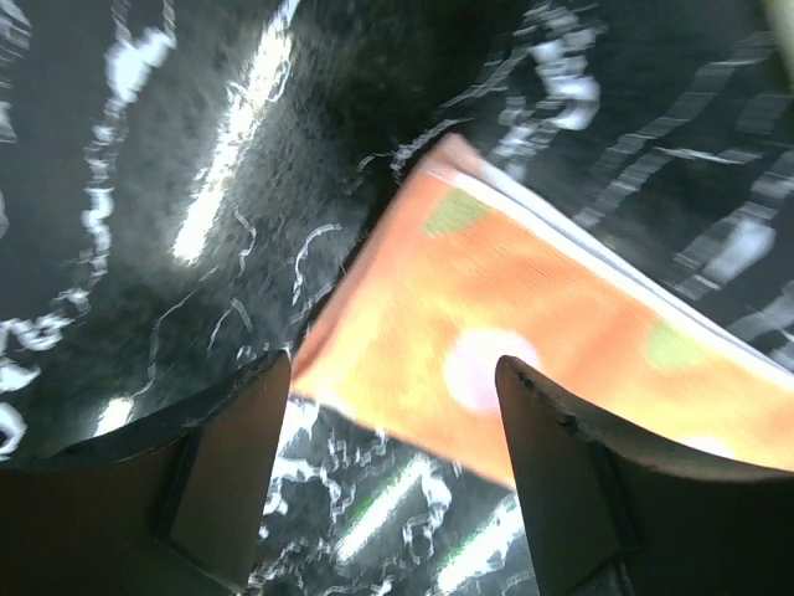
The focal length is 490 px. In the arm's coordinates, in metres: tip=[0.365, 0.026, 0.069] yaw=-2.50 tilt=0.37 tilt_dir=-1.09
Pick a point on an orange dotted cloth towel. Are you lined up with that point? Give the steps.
Orange dotted cloth towel: pixel (473, 273)
Going straight down, the gripper lands at: (386, 286)
Offset right in the picture ~ 0.035 m
Offset up in the picture ~ 0.005 m
Picture right, in the arm's axes = (cos(yaw), sin(yaw)) = (cos(-2.50), sin(-2.50)) = (-0.801, -0.598)
Picture up, in the arm's axes = (-sin(yaw), cos(yaw)) = (0.598, -0.801)
Move = offset right * picture right + offset up * picture up = 0.035 * (-0.801, -0.598) + 0.005 * (0.598, -0.801) = (-0.025, -0.025) m
New position = tip + move = (0.365, 0.026) + (-0.025, -0.025) = (0.340, 0.001) m
Length of the move = sqrt((-0.025)**2 + (-0.025)**2) = 0.035 m
Lined up (within 0.02 m)? 0.035 >= 0.02, so no
